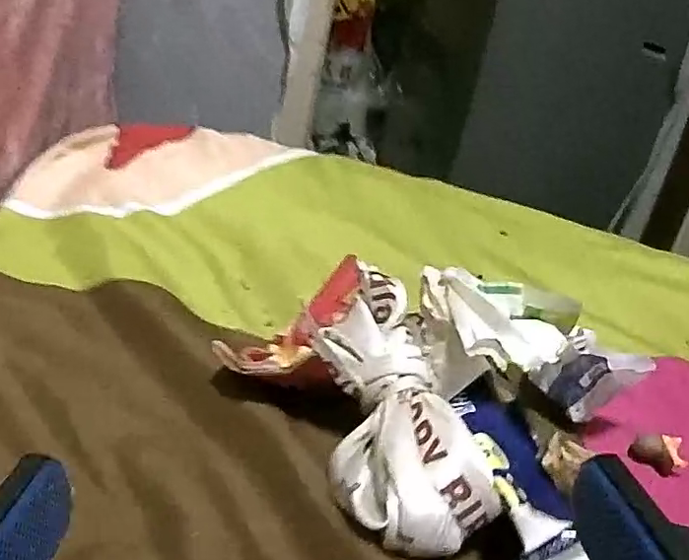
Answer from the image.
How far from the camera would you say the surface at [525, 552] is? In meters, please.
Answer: Estimated at 0.142 meters.
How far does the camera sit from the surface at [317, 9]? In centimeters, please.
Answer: Roughly 67.1 centimeters.
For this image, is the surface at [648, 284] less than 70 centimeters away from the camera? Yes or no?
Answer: Yes
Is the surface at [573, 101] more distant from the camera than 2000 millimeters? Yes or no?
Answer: No
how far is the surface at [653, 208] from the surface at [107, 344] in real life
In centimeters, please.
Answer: roughly 110.0 centimeters
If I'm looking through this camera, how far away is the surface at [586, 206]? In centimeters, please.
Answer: I'd estimate 127.9 centimeters.
